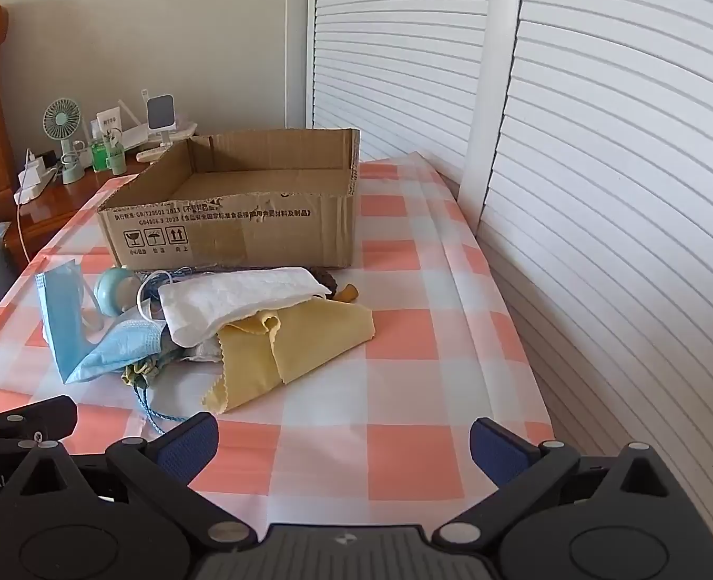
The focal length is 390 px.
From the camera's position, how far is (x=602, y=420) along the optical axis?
37.0 cm

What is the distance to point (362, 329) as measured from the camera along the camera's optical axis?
0.985ft

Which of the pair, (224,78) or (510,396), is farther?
(224,78)

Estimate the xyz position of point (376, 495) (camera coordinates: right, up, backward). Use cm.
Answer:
(1.2, -11.5, -19.9)

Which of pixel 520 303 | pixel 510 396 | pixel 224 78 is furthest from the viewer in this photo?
pixel 224 78

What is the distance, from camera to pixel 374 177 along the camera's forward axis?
55.7 centimetres

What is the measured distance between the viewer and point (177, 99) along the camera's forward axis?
3.086 ft

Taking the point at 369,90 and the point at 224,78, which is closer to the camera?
the point at 369,90

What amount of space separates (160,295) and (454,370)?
0.233 meters

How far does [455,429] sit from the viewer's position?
0.787ft

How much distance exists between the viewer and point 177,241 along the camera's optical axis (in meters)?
0.345

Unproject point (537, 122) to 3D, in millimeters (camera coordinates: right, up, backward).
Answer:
(201, 190, -376)

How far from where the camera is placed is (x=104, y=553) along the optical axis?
3.9 centimetres

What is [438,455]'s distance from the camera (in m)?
0.223

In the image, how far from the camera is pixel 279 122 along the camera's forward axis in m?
1.129

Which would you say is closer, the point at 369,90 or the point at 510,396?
the point at 510,396

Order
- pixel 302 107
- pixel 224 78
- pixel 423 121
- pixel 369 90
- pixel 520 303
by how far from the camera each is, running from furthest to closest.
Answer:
pixel 302 107 > pixel 224 78 > pixel 369 90 > pixel 423 121 > pixel 520 303

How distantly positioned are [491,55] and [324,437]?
1.483 ft

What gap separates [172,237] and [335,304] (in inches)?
7.04

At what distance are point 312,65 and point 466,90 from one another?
663mm

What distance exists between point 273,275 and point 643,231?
33.4 centimetres

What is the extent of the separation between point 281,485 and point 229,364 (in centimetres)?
8.5

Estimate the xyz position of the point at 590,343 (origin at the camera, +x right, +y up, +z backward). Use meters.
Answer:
(0.261, -0.053, -0.378)
